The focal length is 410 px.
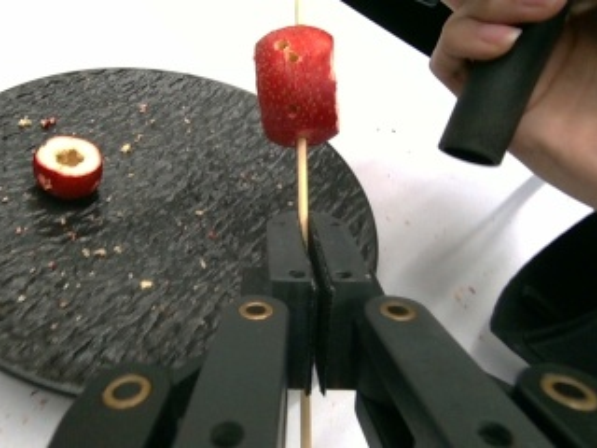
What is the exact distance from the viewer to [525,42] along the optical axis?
0.147m

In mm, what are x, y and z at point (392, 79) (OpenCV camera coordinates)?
(92, -144, 412)

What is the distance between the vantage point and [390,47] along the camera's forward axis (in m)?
0.473

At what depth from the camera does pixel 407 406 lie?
5.7cm

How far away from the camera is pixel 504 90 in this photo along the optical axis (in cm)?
15.0

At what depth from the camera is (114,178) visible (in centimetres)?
19.7

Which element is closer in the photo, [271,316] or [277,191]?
[271,316]

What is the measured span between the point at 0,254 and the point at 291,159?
157 millimetres

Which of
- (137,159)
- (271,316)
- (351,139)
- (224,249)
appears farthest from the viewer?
(351,139)

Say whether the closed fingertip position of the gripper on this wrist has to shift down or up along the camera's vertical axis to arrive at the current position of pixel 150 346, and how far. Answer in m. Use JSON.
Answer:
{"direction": "down", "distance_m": 0.037}

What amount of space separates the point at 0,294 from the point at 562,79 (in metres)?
0.217

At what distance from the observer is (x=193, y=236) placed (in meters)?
0.190

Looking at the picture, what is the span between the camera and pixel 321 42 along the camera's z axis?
0.097 metres

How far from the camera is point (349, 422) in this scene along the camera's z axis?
163mm

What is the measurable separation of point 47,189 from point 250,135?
0.121m

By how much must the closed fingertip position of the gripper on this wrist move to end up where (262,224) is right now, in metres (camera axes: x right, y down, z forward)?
(-0.018, -0.007, 0.094)

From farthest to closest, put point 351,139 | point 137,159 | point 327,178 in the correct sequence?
point 351,139 → point 327,178 → point 137,159

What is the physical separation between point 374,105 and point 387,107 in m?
0.013

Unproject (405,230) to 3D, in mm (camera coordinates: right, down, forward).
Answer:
(65, 4, 257)

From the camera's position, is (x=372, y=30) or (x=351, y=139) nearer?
(x=351, y=139)

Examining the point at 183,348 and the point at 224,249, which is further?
the point at 224,249

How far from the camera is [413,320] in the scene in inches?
2.77

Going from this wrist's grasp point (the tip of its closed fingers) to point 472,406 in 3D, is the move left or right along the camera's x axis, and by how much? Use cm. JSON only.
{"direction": "right", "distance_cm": 2.3}

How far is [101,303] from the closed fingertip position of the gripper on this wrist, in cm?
8.6

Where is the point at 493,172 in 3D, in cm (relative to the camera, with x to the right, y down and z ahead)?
(15.6, -4.2, 34.2)

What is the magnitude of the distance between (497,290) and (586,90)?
0.419 ft

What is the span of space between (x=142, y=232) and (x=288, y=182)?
0.088m
